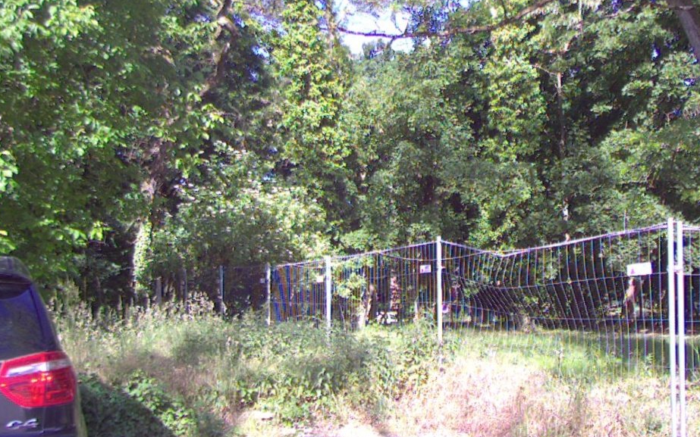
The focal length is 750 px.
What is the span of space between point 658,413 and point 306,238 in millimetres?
15810

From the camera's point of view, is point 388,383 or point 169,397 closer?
point 169,397

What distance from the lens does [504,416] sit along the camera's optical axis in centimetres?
719

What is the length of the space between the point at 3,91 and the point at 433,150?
1407 centimetres

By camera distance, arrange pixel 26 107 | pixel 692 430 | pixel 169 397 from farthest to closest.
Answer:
1. pixel 26 107
2. pixel 169 397
3. pixel 692 430

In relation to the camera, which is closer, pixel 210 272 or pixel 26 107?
pixel 26 107

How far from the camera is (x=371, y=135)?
26.4m

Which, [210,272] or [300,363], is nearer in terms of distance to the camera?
[300,363]

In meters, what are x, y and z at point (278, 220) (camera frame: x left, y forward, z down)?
(1.99, 20.87, 0.08)

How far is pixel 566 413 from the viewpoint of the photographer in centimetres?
634

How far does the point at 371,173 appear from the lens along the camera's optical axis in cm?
2444

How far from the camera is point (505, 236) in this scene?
90.1ft

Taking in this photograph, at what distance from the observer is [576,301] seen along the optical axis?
33.4 metres

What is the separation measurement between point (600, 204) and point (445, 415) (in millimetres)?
17939

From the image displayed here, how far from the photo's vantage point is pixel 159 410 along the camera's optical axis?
23.5 feet

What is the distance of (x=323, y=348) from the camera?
8610 millimetres

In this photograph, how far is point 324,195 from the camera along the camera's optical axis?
25.4m

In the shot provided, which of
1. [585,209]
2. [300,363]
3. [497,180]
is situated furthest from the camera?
[497,180]

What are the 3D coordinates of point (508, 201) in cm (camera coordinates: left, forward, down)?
(-485, 2303, -49)

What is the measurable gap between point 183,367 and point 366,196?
17.1m

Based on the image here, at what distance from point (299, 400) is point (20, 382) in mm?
5092

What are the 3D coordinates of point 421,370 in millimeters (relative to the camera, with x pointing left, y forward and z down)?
(-827, 8581, 1705)

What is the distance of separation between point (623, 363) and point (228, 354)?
261 inches
